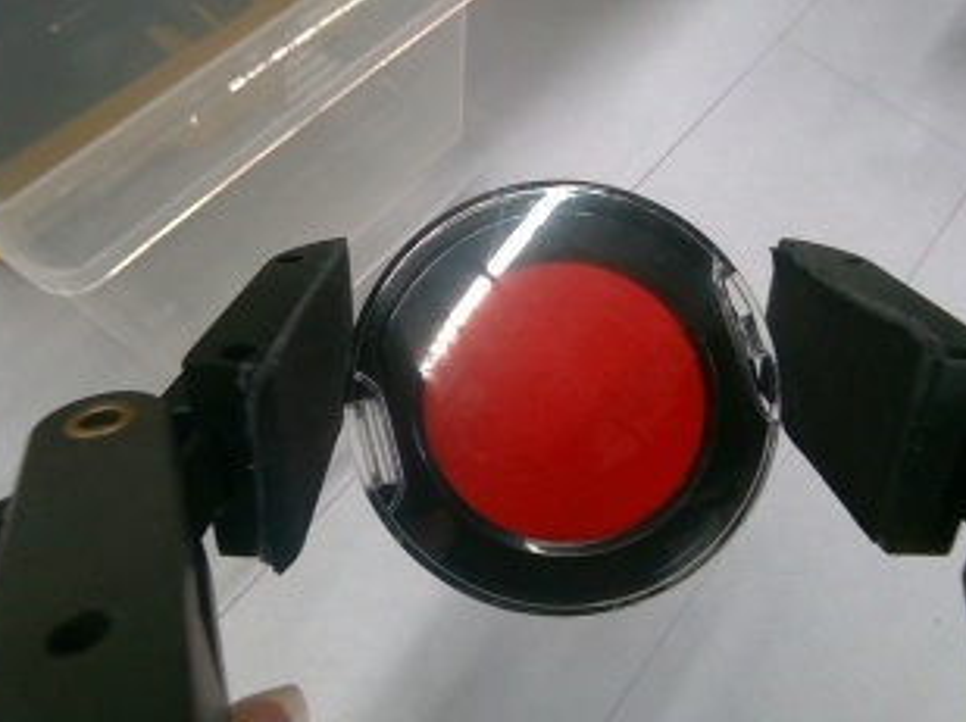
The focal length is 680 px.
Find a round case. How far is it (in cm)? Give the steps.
Location: (564, 395)
Opposite edges: (562, 182), (562, 611)
Size in the image = 611 − 182 = 429 px
Actual size ≈ 5.5 cm
Depth = focal length × actual size / size in the image = 680 × 5.5 / 429 = 8.7 cm
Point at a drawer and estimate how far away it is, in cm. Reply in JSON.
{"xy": [170, 132], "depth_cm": 11.8}
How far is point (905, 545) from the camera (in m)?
0.081
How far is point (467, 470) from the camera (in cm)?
8.6
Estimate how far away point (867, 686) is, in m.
0.180
